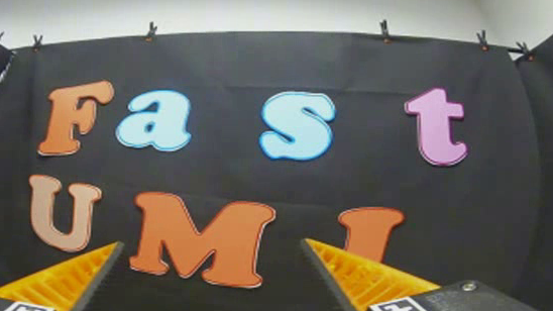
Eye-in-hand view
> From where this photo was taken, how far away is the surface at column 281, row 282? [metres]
roughly 0.783 m
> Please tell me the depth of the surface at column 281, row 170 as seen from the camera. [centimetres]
roughly 85.6 cm
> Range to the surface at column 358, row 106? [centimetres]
roughly 90.5 cm
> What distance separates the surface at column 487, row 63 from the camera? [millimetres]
roughly 972 mm
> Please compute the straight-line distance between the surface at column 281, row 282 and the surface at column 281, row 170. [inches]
roughly 13.0 in
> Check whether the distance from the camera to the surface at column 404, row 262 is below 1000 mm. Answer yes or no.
yes
